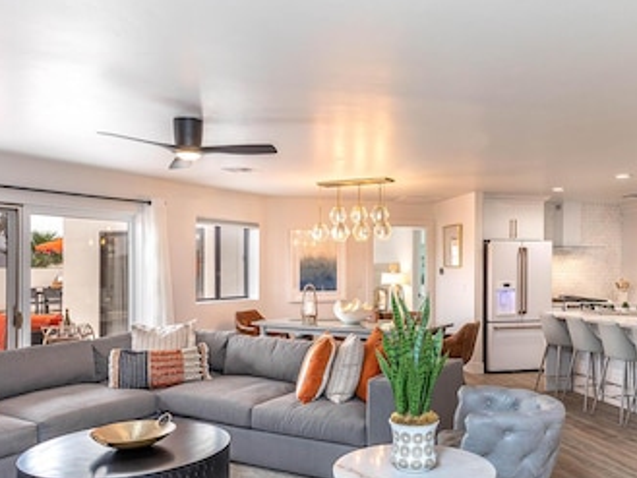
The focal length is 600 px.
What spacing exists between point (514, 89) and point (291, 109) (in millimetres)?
1460

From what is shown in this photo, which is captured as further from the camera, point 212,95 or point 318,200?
point 318,200

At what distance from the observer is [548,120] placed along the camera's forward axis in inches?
163

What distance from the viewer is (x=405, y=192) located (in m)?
8.12

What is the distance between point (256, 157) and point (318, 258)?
11.3 feet

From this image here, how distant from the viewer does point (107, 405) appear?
4482 millimetres

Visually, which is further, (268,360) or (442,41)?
(268,360)

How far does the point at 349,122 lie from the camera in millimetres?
4376

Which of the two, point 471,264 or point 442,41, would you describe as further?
point 471,264

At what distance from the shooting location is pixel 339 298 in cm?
909

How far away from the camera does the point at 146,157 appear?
19.9 feet

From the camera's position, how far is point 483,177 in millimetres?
6686

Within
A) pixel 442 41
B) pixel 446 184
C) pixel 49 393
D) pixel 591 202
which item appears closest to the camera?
pixel 442 41

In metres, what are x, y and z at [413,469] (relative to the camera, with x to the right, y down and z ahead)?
(0.38, 0.91, 2.31)

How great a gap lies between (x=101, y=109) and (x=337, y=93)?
1649mm

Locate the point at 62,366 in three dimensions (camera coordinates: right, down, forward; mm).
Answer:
(-2000, 1027, 5025)

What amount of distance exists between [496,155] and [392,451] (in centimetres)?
370

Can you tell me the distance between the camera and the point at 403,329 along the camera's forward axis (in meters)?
2.39

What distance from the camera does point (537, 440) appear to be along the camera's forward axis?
9.27 feet

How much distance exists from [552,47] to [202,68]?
1.80m

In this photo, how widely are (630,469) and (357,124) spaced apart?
3202mm

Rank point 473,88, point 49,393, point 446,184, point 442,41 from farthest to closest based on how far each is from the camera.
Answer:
point 446,184, point 49,393, point 473,88, point 442,41

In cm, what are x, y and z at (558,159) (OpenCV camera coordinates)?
(229, -76, 556)
